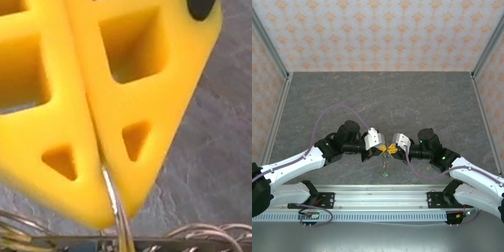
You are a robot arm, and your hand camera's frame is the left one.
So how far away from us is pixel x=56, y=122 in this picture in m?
around 0.077m
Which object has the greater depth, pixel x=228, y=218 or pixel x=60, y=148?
pixel x=228, y=218
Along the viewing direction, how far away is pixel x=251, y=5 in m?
around 0.398m
